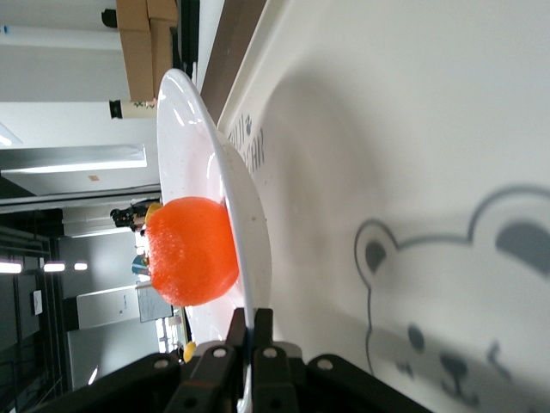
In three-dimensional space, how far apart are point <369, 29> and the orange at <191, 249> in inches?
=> 5.4
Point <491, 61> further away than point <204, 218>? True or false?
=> false
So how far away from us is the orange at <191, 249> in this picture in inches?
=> 7.2
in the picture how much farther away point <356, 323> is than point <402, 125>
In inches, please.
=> 1.7
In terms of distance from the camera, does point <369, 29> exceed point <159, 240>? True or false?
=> false
